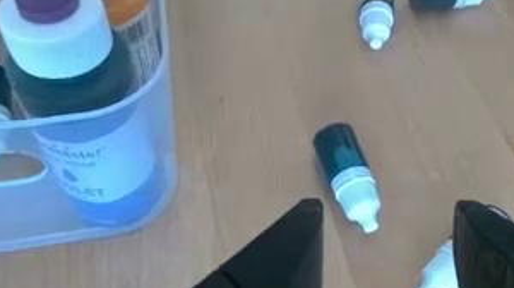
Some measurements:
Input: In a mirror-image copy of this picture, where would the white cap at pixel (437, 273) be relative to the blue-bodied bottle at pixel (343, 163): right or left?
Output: left
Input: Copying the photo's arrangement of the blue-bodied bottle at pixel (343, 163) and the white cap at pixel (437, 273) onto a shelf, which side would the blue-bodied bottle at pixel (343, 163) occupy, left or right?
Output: left
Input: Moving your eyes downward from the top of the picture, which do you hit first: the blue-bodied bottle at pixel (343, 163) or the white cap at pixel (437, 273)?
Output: the blue-bodied bottle
